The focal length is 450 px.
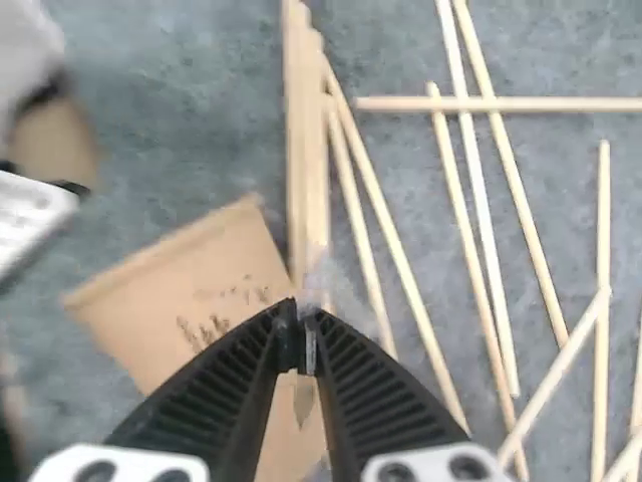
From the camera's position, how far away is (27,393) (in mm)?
181

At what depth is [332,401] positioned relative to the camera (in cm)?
9.7

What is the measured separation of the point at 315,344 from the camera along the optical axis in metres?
0.123

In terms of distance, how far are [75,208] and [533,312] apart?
0.222 metres

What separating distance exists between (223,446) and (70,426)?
0.138 metres

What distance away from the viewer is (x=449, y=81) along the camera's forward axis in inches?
9.03

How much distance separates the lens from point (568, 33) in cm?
24.9

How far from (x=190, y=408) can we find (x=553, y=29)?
0.859 ft

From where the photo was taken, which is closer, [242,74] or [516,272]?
[242,74]

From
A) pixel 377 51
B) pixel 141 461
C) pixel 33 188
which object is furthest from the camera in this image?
pixel 377 51

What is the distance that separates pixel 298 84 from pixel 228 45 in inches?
1.41

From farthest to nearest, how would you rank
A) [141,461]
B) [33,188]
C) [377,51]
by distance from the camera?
[377,51], [33,188], [141,461]

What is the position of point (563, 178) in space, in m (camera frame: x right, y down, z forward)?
(0.125, -0.034, 0.244)

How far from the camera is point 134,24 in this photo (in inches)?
7.68

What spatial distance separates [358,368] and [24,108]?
6.74 inches

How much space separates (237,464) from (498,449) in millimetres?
180

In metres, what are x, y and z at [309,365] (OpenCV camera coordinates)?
(-0.006, 0.033, 0.122)

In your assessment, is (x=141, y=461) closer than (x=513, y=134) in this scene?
Yes

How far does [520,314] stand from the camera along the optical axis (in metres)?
0.235

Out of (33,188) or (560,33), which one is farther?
(560,33)

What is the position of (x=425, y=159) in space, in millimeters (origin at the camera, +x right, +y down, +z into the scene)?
(47, -41, 224)

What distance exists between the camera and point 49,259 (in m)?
0.186

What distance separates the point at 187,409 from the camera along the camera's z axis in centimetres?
9.0
